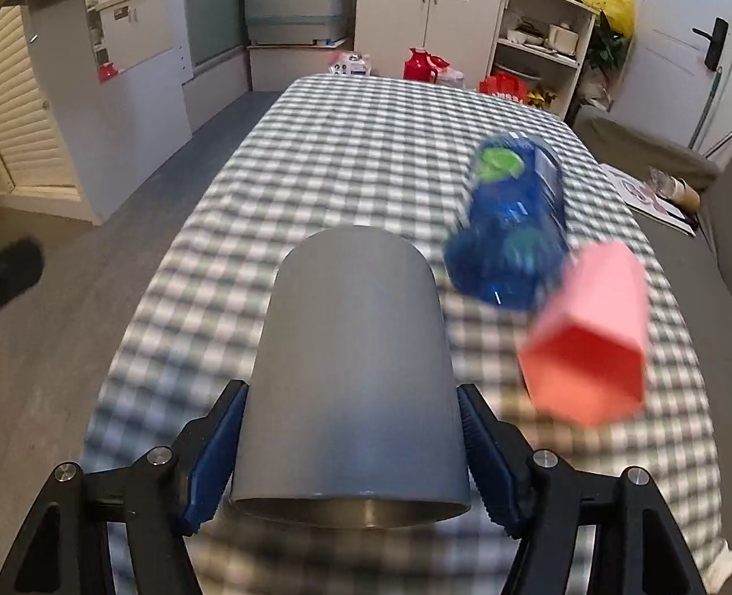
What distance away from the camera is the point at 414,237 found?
224 mm

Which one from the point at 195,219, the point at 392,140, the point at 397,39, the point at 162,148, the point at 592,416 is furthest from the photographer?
the point at 397,39

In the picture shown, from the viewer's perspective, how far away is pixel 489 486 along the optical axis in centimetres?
7.8

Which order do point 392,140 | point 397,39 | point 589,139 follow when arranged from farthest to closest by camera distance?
point 397,39, point 589,139, point 392,140

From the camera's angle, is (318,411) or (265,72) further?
(265,72)

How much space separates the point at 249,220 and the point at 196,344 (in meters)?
0.10

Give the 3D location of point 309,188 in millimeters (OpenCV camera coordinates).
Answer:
(-41, -80, 248)

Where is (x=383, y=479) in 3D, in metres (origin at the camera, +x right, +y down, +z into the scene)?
(0.004, 0.040, 0.069)

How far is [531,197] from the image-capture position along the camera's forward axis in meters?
0.14

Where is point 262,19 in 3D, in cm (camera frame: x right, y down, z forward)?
(-51.3, -142.3, 131.4)

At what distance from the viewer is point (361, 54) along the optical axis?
4.665 feet

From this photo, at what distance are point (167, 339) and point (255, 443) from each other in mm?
114

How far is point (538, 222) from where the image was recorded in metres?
0.14

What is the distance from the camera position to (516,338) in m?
0.18

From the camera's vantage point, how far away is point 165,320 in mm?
171

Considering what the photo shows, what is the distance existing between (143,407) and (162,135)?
1372 millimetres

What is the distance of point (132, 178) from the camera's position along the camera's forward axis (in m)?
1.02

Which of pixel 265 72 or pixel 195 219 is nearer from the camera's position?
pixel 195 219

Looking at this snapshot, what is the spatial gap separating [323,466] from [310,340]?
0.115 feet

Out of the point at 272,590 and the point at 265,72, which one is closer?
the point at 272,590

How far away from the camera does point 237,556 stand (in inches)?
4.19

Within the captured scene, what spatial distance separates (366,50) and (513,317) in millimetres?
1806

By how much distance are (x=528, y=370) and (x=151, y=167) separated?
1419 mm
